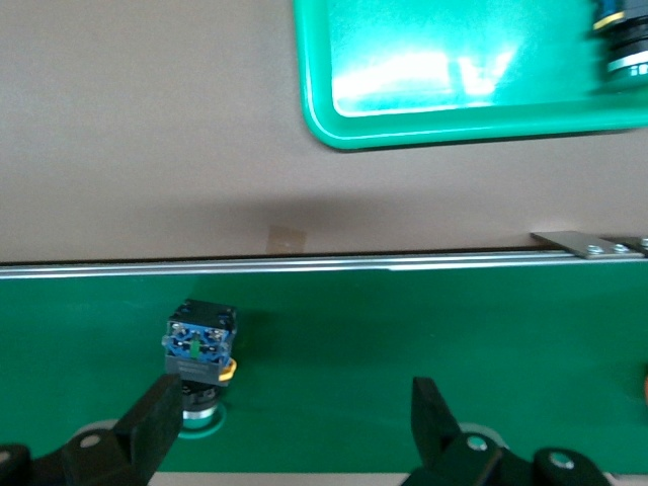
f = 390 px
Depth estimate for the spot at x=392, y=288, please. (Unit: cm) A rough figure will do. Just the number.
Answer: 24
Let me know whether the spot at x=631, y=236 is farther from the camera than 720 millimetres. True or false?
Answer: false
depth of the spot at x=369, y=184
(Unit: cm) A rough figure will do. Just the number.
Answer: 29
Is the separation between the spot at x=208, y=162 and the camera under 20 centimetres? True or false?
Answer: false
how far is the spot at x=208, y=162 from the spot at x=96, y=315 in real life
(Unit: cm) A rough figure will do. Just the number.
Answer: 13
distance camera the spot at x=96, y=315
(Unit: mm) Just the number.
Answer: 256
